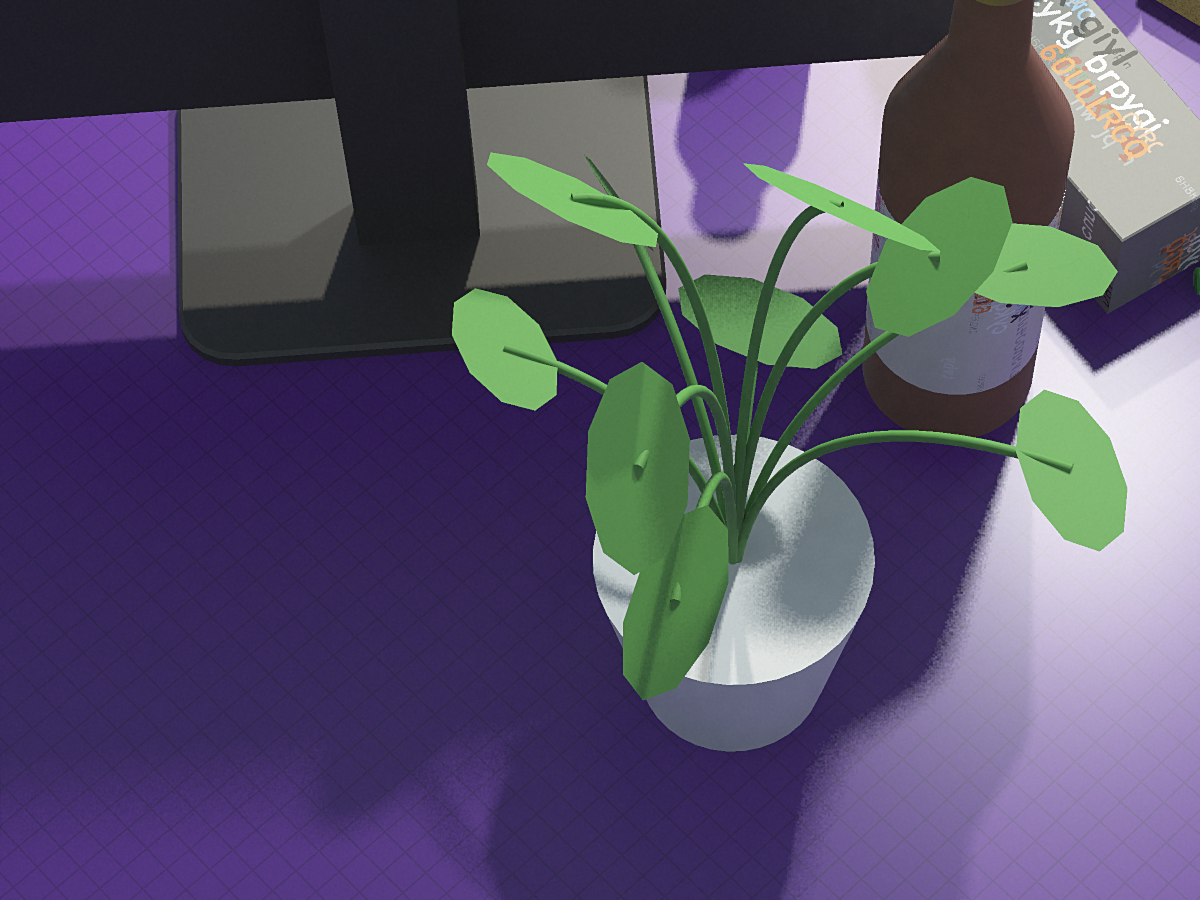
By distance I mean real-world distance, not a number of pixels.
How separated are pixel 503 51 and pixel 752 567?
26.6cm

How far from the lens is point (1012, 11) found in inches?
47.75

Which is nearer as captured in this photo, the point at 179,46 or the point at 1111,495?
the point at 1111,495

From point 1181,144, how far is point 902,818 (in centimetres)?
32.7

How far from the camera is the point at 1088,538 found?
1.126m

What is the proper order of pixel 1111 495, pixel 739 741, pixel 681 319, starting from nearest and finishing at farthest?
pixel 1111 495
pixel 739 741
pixel 681 319

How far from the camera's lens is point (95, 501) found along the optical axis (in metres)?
1.440

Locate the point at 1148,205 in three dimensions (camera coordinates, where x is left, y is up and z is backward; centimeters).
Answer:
(-23.9, 10.6, -142.9)

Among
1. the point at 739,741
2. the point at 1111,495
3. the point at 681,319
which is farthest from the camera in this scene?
the point at 681,319

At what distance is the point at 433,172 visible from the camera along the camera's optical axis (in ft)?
4.736

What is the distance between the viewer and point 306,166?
59.53 inches

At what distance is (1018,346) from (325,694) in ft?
1.079

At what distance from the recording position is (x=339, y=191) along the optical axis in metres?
1.505

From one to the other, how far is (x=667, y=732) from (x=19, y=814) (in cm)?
27.3

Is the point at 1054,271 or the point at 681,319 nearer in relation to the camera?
the point at 1054,271

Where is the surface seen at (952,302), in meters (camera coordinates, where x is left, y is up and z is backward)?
(-0.119, 0.050, -1.109)

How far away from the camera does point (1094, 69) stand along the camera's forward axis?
1465 mm

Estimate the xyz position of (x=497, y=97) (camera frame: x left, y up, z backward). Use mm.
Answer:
(48, 164, -1528)

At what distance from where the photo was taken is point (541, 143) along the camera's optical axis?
151.5 centimetres

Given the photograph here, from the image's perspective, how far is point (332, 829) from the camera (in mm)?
1361

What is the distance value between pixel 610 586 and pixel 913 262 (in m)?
0.248

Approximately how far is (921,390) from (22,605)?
0.399m
